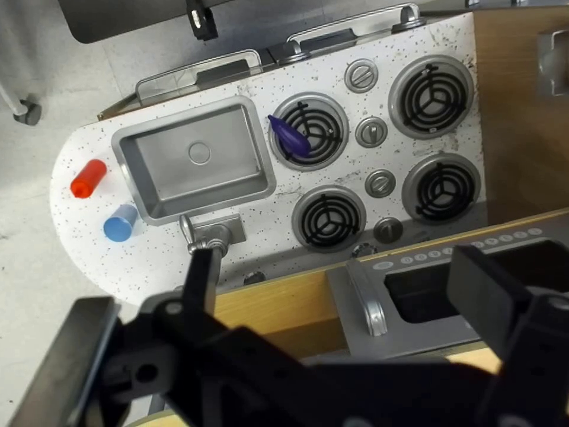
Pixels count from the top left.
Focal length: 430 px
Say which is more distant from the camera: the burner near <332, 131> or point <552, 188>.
the burner near <332, 131>
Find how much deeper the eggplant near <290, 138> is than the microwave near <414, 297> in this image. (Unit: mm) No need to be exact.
185 millimeters
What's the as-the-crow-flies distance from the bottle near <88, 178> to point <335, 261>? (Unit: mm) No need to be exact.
439 millimeters
